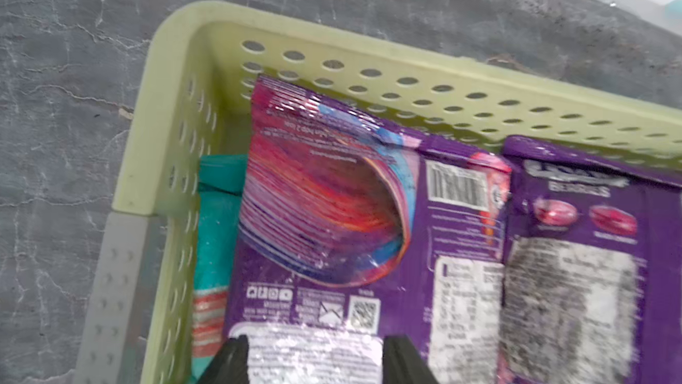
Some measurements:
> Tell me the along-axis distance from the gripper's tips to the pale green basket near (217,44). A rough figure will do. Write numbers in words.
sixty-five millimetres
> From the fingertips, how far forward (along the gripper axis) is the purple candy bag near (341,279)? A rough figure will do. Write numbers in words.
thirty-six millimetres
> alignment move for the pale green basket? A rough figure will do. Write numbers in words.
thirty-two millimetres to the left; sixty-eight millimetres up
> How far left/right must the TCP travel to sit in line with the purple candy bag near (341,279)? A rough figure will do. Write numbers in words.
twelve millimetres to the right
